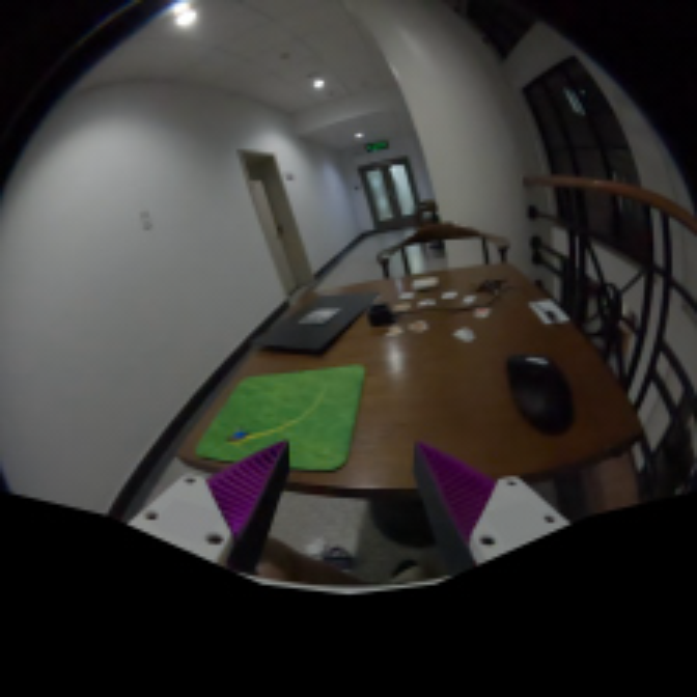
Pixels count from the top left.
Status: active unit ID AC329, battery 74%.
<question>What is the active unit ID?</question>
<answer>It's AC329.</answer>
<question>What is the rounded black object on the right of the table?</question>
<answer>Mouse</answer>
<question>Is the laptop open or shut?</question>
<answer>The laptop is shut.</answer>
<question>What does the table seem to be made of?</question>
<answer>Wood</answer>
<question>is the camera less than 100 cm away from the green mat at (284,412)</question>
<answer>yes</answer>
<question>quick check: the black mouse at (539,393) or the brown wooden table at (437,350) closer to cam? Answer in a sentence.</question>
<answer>The nearer one is the black mouse.</answer>
